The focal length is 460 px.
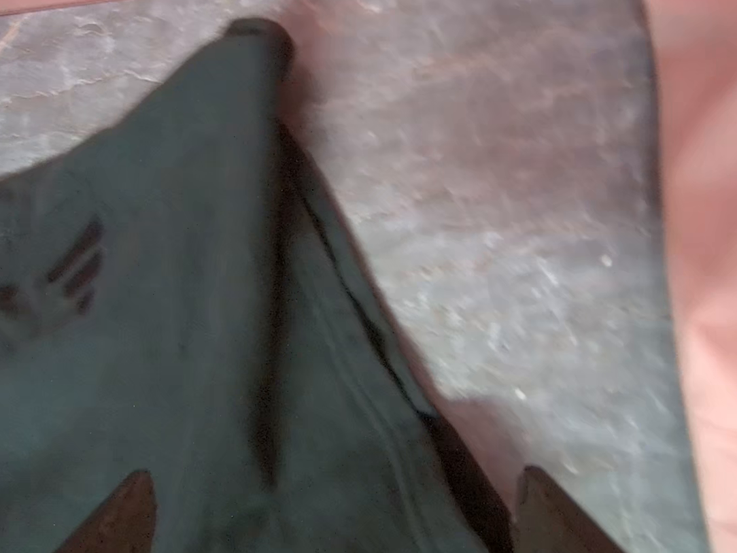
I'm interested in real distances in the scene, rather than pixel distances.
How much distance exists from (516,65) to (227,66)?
0.137m

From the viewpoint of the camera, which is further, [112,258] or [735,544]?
[112,258]

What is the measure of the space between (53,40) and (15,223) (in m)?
0.128

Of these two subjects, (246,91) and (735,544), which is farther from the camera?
(246,91)

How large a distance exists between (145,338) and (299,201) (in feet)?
0.325

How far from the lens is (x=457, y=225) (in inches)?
8.49

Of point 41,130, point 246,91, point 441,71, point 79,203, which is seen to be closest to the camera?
point 246,91

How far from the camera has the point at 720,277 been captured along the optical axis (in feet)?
0.553

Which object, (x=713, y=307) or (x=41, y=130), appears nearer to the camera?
(x=713, y=307)

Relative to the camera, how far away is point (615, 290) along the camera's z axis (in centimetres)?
19.9

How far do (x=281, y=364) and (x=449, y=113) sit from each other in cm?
13.8

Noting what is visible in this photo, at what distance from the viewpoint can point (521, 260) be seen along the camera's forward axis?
20.8cm

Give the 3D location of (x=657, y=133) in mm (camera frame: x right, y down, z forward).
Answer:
(121, -57, 201)

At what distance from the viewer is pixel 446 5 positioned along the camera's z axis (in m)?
0.228

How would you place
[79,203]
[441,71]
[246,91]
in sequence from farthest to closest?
1. [79,203]
2. [441,71]
3. [246,91]

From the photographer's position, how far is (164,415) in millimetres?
220

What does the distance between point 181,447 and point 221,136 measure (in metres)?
0.140

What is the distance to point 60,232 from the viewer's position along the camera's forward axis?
24.7cm

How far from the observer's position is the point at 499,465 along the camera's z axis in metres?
0.202

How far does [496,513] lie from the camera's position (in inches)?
7.69

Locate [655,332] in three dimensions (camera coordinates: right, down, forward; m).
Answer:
(0.112, 0.020, 0.194)

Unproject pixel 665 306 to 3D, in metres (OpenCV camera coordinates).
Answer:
(0.116, 0.010, 0.195)

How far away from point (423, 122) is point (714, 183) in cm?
11.5
